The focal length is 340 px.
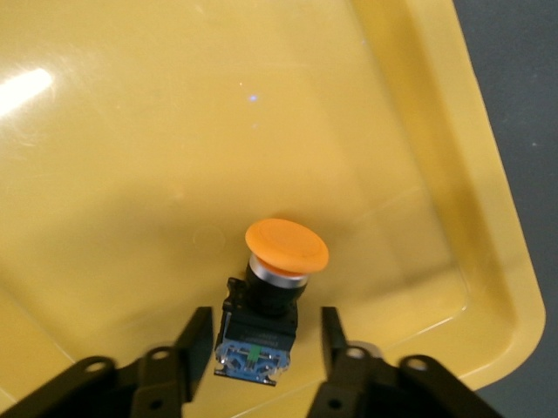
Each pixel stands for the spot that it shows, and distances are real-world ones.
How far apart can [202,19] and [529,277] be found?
7.50 inches

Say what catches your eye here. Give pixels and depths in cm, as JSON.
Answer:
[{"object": "orange-capped button", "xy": [271, 300], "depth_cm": 15.3}]

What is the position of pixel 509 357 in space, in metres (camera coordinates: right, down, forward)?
(0.120, 0.078, 0.176)

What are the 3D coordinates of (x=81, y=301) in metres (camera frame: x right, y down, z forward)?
(-0.108, 0.049, 0.181)

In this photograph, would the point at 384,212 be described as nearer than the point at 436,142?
No

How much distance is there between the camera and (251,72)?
147 mm

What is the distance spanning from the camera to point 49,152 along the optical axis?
0.504 feet

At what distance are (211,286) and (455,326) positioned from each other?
14.2 centimetres

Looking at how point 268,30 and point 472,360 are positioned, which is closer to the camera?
point 268,30

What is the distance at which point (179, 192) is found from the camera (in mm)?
163

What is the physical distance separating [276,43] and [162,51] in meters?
0.049

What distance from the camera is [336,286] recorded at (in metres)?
0.186

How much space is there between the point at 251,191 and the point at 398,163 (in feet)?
0.239

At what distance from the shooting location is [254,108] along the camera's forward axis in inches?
6.00

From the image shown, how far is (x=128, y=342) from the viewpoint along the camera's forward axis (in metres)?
0.191

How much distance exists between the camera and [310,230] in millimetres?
174

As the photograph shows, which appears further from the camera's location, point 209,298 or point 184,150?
point 209,298

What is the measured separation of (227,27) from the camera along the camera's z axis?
14.1 centimetres
